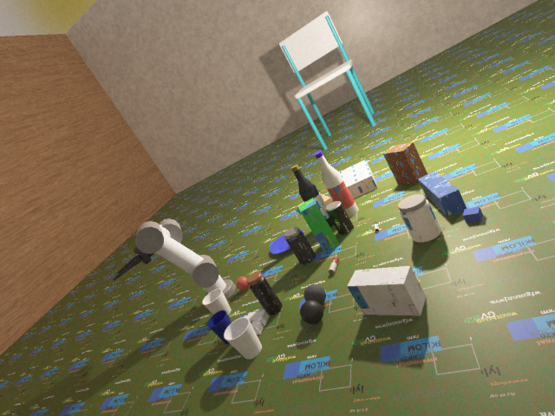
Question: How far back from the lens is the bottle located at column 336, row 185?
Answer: Close to 1.46m.

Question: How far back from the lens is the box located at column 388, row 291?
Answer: Close to 0.87m.

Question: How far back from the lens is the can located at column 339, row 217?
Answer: Close to 1.37m.

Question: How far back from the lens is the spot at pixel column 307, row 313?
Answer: Close to 1.00m.

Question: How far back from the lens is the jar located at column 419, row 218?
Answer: Close to 1.06m.

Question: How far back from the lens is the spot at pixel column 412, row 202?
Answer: Close to 1.08m.

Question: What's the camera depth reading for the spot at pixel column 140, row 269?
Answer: 2.53m or so.

